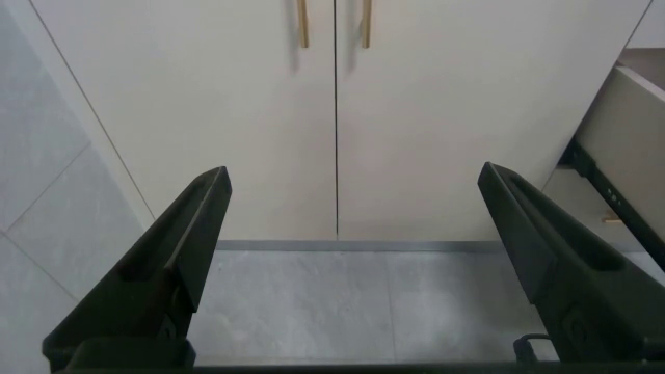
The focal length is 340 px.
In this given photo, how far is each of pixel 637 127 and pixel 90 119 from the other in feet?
2.79

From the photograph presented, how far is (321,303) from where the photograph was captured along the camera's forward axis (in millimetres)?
788

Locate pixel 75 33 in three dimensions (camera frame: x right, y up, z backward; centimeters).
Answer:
(-36.3, 22.1, -47.7)

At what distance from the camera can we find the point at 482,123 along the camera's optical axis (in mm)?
560

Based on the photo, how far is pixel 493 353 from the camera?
700mm

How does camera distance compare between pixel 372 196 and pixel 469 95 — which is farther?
pixel 372 196

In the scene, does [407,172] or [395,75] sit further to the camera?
[407,172]

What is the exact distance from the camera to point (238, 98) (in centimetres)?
53.8

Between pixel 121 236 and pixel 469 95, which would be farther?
pixel 121 236

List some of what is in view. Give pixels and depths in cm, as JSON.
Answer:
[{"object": "cabinet doors", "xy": [335, 104], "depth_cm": 54.5}]

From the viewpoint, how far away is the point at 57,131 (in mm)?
540

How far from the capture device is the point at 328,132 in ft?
1.91

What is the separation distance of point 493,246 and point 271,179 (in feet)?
1.92

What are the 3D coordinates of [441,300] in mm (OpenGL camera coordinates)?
(256, -260, -786)

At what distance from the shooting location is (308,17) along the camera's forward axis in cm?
45.1

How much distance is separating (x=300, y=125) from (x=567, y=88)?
42.1 cm

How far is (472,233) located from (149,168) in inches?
27.21

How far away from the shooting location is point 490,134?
57.6cm
